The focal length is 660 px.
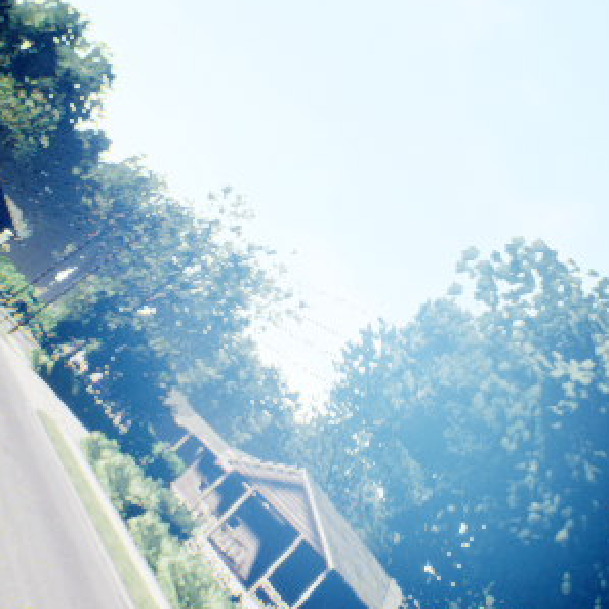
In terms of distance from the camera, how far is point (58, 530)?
17.2m

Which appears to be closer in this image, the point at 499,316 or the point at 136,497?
the point at 499,316

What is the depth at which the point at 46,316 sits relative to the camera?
6394cm

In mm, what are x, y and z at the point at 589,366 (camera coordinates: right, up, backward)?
(6157, -1290, -13564)

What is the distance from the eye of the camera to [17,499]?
16.2 metres

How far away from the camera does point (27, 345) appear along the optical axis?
49.4 m

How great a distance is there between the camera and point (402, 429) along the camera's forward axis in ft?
73.0

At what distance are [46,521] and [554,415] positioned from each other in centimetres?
1243

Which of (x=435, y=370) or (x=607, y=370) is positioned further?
(x=435, y=370)

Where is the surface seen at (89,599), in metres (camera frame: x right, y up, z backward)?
(-4.38, -6.13, -14.97)

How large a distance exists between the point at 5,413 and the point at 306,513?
15.3 meters

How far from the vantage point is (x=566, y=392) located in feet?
46.6

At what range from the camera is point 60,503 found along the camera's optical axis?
776 inches

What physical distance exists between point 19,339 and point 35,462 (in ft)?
95.1

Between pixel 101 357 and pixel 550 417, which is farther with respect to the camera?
pixel 101 357

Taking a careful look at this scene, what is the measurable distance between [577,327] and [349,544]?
21.6 metres

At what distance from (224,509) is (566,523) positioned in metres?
32.4

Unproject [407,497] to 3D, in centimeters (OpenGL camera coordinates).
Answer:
(318, -564, -1974)

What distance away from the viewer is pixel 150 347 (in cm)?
4606

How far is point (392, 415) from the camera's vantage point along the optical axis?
73.7 feet

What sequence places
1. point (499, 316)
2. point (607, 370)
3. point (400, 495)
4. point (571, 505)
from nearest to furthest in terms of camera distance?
1. point (607, 370)
2. point (571, 505)
3. point (499, 316)
4. point (400, 495)

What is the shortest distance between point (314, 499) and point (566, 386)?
20.3 m

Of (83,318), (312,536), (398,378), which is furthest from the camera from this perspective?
(83,318)
